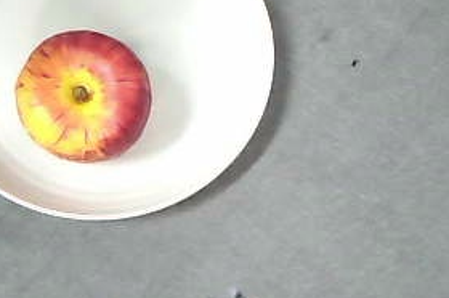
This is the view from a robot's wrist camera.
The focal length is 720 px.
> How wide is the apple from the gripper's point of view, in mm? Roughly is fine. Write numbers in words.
Sixty-eight millimetres
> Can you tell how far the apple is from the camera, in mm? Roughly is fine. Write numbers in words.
Three hundred seventy-four millimetres
